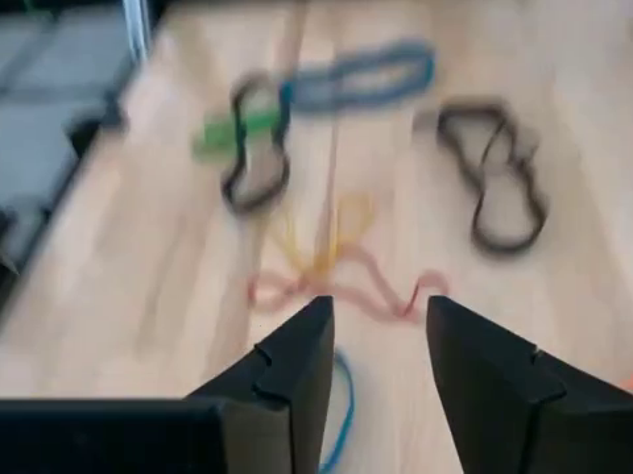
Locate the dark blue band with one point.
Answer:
(338,408)

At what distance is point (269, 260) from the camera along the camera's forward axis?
29.9 centimetres

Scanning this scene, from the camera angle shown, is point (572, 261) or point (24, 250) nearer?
point (572, 261)

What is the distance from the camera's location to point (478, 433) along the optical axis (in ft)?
0.245

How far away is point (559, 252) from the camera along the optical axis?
26.7 cm

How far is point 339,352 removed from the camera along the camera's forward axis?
25.2cm

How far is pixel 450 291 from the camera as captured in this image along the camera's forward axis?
0.863 ft

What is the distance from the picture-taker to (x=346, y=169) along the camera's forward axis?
0.338 meters

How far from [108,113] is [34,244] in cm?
15.0

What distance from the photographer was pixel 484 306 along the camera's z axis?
0.832 feet

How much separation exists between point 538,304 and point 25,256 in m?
0.366

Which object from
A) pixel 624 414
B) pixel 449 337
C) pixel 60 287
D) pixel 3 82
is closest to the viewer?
pixel 624 414

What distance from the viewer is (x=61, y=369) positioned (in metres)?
0.274

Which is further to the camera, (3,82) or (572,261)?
(3,82)

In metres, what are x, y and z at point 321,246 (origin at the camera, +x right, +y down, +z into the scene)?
(0.004, 0.007, 0.298)

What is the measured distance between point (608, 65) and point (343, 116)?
9.47 inches

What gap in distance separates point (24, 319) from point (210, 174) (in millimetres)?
167

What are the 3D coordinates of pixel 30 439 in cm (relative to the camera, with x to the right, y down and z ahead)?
(-2.4, 1.7, 3.7)
